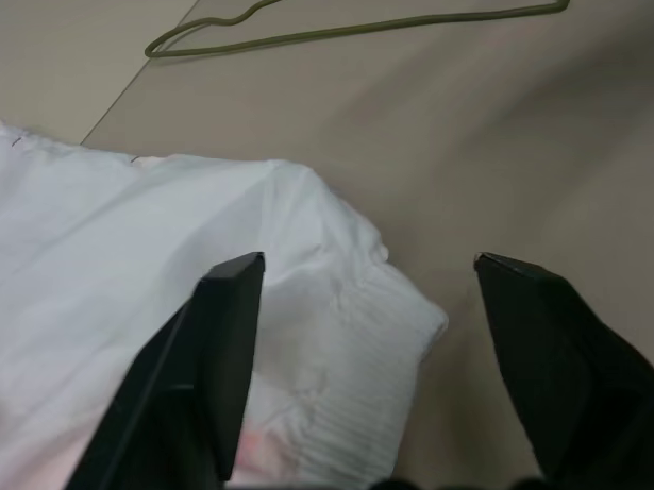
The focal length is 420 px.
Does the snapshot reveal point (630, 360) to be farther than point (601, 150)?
No

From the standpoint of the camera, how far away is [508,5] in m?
0.228

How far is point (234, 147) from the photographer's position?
0.214 meters

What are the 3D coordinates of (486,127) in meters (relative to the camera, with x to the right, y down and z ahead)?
(0.068, -0.051, 0.179)

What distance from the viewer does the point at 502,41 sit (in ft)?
0.692

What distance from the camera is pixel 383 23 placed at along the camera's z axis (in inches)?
9.54

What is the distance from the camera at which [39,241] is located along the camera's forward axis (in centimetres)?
19.5

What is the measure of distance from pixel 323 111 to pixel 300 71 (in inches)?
1.76

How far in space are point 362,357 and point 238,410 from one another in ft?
0.136

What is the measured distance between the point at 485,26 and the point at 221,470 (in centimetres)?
24.1

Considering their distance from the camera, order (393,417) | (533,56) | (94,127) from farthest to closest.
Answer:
1. (94,127)
2. (533,56)
3. (393,417)

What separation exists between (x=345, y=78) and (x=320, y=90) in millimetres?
15

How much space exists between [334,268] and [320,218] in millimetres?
23

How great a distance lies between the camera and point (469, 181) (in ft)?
0.528

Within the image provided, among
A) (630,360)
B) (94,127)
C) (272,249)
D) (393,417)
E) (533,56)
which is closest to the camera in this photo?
(630,360)

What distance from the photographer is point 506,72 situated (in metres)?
0.197

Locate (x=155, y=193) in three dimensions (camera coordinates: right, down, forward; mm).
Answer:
(-76, -23, 185)

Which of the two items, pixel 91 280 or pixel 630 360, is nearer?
pixel 630 360

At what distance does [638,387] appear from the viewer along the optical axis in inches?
2.40

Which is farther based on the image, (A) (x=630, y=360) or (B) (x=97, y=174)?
(B) (x=97, y=174)

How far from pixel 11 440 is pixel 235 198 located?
115 millimetres

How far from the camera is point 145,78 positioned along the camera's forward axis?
0.294 meters

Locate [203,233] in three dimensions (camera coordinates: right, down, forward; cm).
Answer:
(-4.7, -0.5, 16.1)
